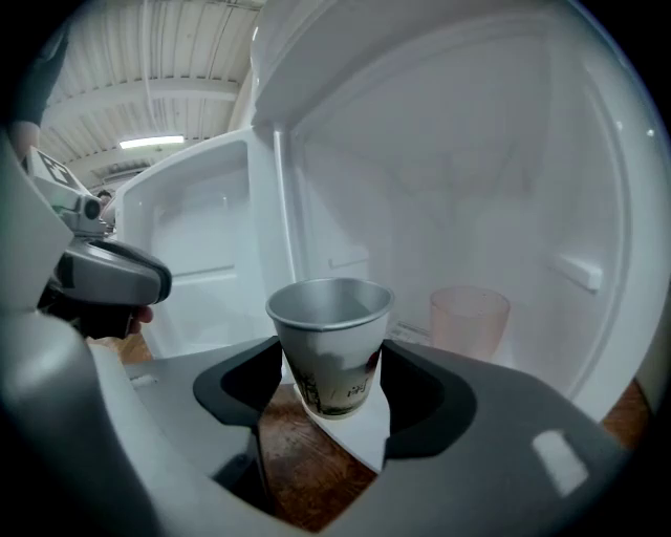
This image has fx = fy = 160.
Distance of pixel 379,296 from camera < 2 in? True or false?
False

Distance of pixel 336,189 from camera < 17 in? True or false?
True

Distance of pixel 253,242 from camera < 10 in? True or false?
True

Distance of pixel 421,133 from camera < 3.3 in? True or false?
False

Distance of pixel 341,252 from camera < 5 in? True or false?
False

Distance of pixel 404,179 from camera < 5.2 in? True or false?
False

